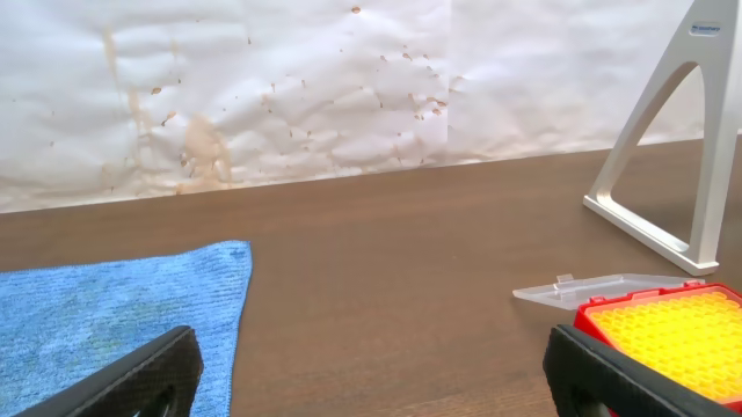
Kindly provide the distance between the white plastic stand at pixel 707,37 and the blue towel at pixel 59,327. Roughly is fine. 637 millimetres.
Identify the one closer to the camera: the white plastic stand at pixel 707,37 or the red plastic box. The red plastic box.
